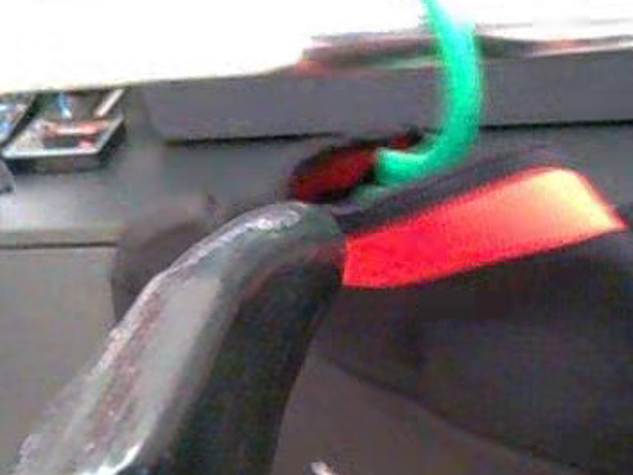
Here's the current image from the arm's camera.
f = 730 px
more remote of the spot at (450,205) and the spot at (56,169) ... The spot at (56,169).
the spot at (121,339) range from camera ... 0.069 metres.
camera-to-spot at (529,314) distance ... 0.110 metres.
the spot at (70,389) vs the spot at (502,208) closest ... The spot at (70,389).
